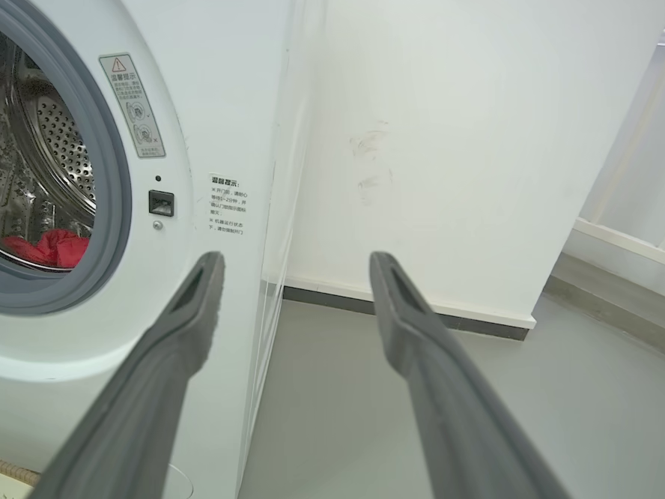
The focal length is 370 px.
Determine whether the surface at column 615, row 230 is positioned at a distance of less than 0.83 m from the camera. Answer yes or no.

No

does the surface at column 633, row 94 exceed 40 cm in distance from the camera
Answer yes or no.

Yes

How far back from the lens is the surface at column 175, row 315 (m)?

0.084 m

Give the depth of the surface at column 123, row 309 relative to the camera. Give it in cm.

37.6 cm

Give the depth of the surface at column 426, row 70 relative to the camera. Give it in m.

0.813 m

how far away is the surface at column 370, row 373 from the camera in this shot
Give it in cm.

87.5 cm

